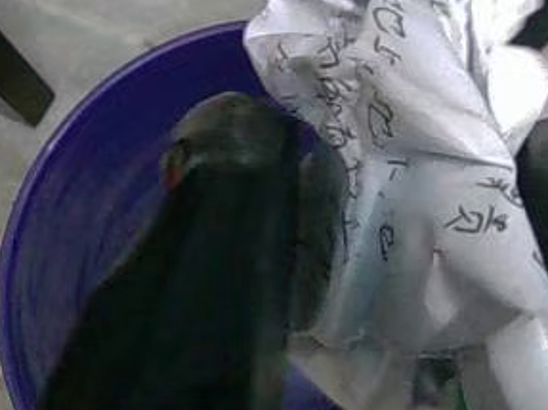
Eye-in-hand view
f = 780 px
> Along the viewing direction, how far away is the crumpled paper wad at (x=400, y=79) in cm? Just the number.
8.6
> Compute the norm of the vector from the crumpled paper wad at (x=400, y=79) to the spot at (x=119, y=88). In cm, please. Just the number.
34.1
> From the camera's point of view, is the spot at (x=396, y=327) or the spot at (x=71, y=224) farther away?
spot at (x=71, y=224)
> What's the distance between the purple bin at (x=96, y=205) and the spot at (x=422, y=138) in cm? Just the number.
39.7
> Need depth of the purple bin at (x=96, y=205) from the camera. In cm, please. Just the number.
46.2
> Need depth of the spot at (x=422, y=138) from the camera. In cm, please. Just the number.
8.3
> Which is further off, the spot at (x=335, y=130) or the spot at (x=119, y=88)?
spot at (x=119, y=88)
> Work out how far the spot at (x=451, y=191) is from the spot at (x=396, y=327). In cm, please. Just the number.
1.5
